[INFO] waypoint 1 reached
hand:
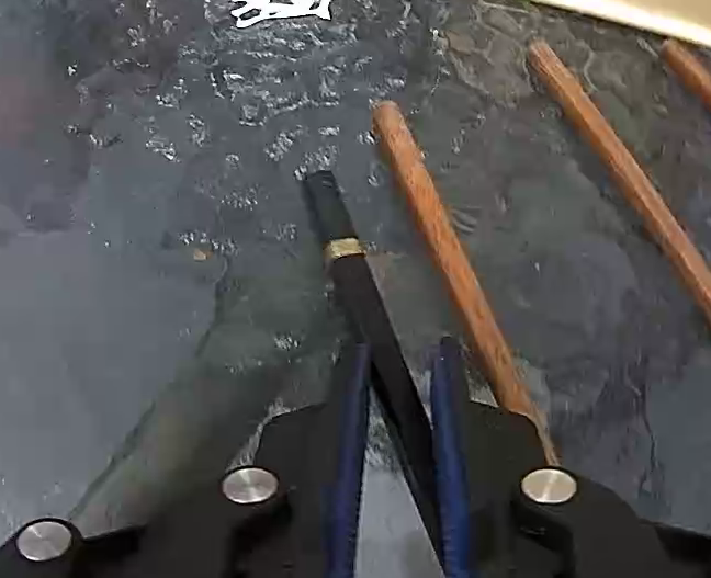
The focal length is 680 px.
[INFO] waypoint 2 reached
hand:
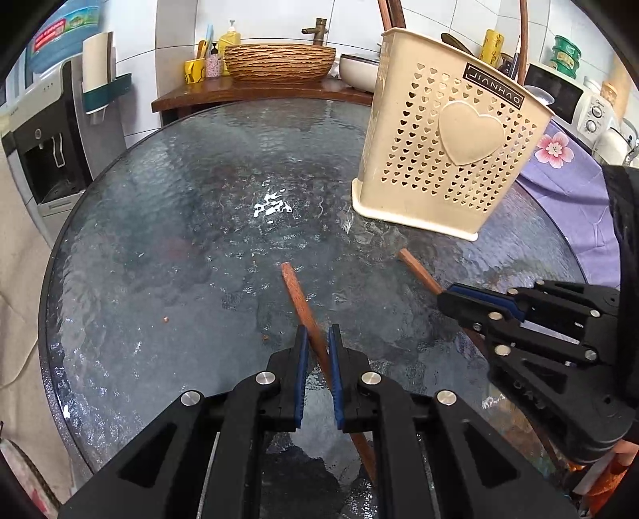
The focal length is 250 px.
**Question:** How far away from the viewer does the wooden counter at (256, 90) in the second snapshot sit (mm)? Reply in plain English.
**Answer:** 544 mm.

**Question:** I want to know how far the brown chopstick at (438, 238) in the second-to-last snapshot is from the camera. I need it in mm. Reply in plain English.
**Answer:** Somewhere near 151 mm.

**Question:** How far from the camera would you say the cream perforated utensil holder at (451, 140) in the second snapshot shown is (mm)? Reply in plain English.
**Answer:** Its depth is about 137 mm.

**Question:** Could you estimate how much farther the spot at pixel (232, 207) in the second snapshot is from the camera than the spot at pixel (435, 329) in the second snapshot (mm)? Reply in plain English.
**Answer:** Estimated 48 mm.

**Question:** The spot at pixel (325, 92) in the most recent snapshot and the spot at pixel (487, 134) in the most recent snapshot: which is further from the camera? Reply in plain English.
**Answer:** The spot at pixel (325, 92) in the most recent snapshot, I'd say.

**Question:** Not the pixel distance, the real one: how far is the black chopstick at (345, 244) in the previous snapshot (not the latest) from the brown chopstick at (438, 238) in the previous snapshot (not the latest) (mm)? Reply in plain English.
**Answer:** Estimated: 21 mm.

